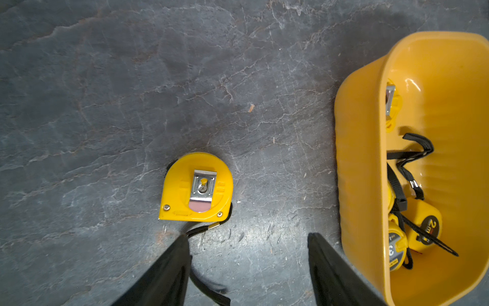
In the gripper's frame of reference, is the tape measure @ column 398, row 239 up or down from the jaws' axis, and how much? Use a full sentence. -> For the arm to point straight at the tape measure @ column 398, row 239, its up/down shift in the end effector's frame is 84 millimeters down.
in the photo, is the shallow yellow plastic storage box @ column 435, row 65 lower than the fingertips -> No.
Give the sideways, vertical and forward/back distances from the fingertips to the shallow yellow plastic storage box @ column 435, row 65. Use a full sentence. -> The end effector reaches the shallow yellow plastic storage box with its fingertips after moving 211 millimeters to the right, 80 millimeters up and 147 millimeters forward.
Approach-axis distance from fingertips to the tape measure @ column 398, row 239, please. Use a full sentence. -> The forward offset of the tape measure @ column 398, row 239 from the gripper's fingertips along the tool axis is 65 millimeters.
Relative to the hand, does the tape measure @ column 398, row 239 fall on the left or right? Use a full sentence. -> To center on the tape measure @ column 398, row 239, the arm must translate right.
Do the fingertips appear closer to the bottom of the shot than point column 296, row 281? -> No.
